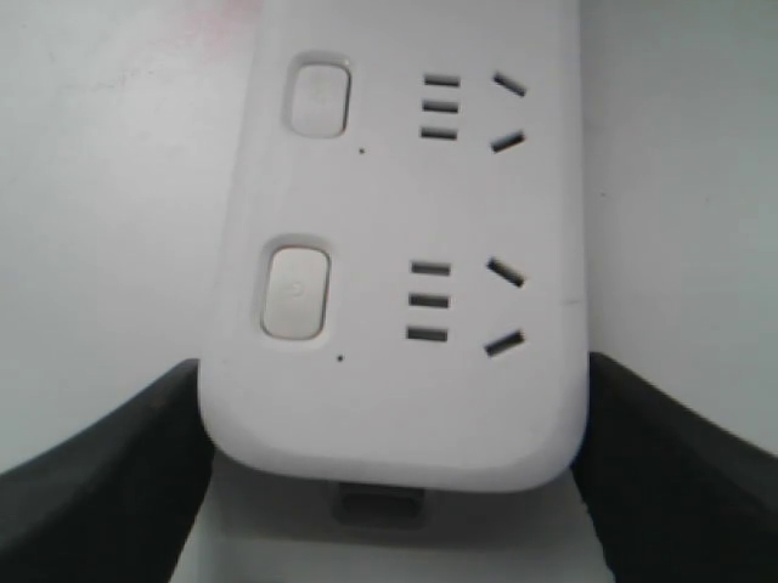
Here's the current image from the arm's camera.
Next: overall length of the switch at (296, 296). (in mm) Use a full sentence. Measured along its longest side, the switch at (296, 296) is about 16 mm.
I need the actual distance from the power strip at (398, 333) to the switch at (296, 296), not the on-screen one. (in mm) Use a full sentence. A straight line from the power strip at (398, 333) to the switch at (296, 296) would be 18 mm long.
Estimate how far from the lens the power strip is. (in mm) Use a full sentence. Looking through the camera, the power strip is about 98 mm away.
